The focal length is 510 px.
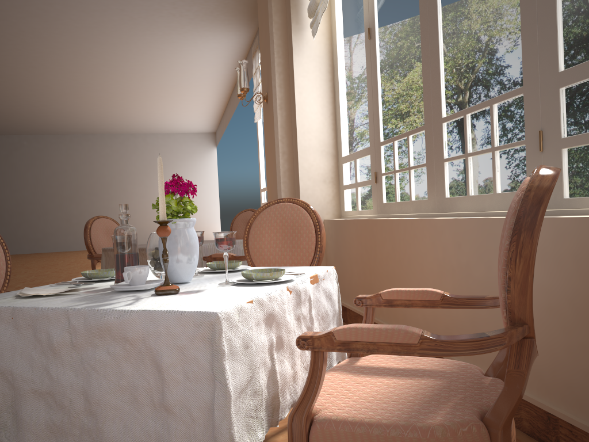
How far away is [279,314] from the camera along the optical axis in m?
1.19

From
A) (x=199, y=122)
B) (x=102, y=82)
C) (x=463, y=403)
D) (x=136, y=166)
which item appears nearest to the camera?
(x=463, y=403)

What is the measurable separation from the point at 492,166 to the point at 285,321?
1462 mm

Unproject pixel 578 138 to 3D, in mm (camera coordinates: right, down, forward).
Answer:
(978, -303, 1754)

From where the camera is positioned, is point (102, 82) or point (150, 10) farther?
point (102, 82)

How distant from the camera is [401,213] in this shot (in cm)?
319

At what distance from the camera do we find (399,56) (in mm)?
3120

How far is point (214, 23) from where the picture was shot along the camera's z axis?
8219 mm

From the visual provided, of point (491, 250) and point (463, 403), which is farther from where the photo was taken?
point (491, 250)

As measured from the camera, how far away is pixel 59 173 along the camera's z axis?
57.2 ft

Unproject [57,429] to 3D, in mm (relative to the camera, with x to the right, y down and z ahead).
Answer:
(-510, 434, 1097)

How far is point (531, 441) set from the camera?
1822mm

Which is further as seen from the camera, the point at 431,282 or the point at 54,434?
the point at 431,282

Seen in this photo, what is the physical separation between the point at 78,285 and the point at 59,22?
7824 mm

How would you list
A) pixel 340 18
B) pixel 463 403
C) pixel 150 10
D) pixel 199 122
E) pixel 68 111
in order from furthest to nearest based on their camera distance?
pixel 199 122 → pixel 68 111 → pixel 150 10 → pixel 340 18 → pixel 463 403

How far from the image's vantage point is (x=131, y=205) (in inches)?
707

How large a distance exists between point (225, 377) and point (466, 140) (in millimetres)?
1900

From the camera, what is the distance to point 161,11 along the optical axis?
7640 mm

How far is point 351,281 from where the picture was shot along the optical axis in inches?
148

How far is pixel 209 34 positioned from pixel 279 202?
7.25 metres

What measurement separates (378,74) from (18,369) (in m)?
2.93

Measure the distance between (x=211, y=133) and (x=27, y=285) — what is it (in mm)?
11738

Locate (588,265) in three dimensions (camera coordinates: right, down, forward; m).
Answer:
(0.89, 0.12, 1.55)
